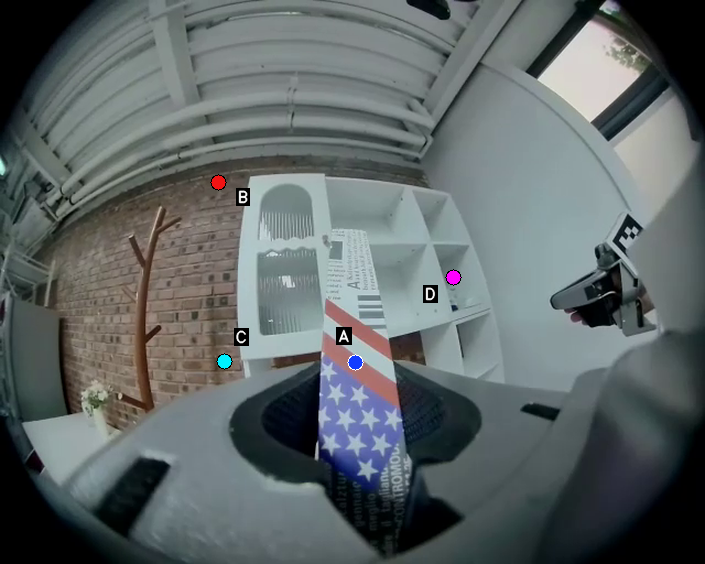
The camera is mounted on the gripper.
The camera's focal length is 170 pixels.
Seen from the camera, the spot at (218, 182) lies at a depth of 82.4 cm.
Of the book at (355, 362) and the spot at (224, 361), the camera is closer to the book at (355, 362).
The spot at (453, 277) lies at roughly 83.3 cm from the camera.
